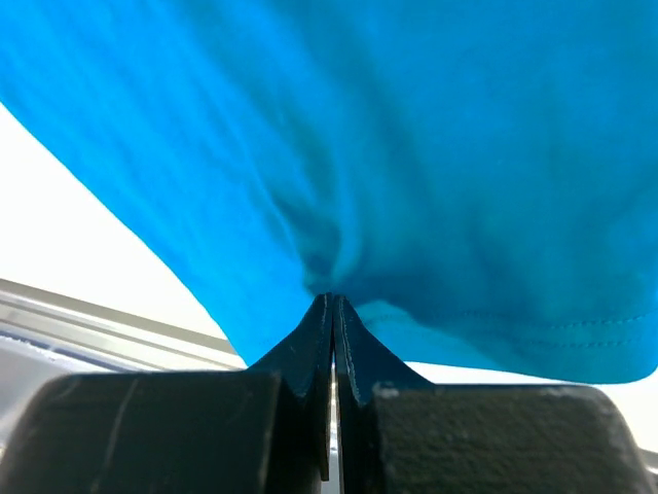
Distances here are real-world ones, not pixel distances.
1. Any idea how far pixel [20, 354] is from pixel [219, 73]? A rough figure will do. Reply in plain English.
Taking depth into account, pixel [20, 354] and pixel [219, 73] are 36 centimeters apart.
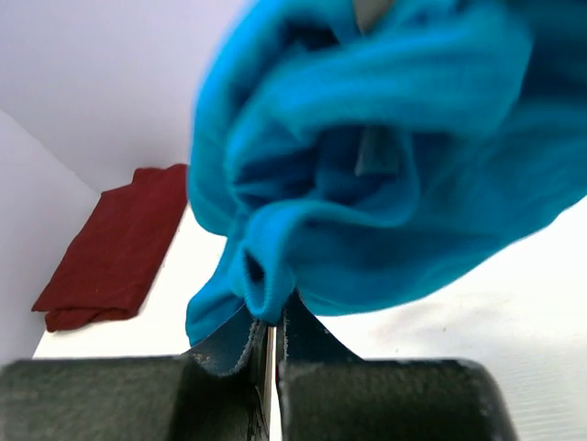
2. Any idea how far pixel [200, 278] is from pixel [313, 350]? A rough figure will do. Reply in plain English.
Taking depth into account, pixel [200, 278] and pixel [313, 350] are 41 centimeters apart.
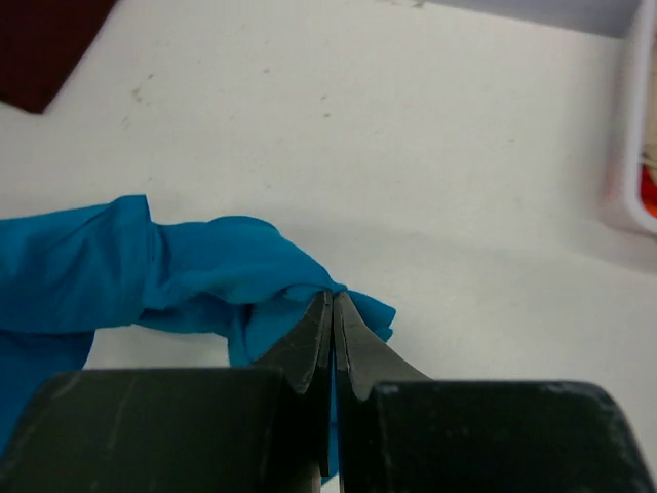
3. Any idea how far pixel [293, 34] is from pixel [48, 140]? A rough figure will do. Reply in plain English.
Taking depth into account, pixel [293, 34] and pixel [48, 140] are 37 centimeters apart.
